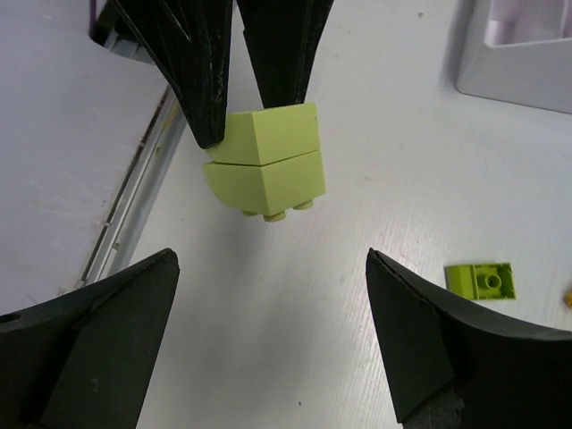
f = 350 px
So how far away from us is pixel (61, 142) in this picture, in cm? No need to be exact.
The distance between the lens and pixel (61, 142) is 39 centimeters.

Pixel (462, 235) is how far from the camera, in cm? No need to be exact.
Pixel (462, 235) appears at a camera distance of 33 centimeters.

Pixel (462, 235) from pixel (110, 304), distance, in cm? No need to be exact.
Between pixel (462, 235) and pixel (110, 304), the distance is 32 centimeters.

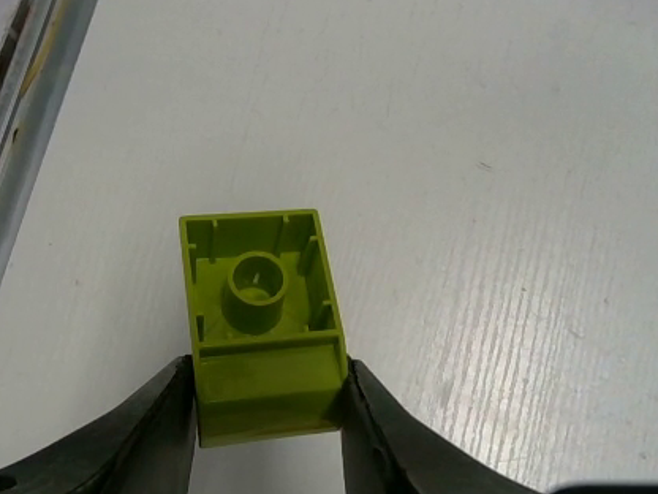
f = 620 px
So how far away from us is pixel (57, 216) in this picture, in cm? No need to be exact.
The distance between the lens and pixel (57, 216) is 29 centimeters.

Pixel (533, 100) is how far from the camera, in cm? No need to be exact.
Pixel (533, 100) appears at a camera distance of 29 centimeters.

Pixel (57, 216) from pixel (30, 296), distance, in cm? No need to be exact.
Between pixel (57, 216) and pixel (30, 296), the distance is 4 centimeters.

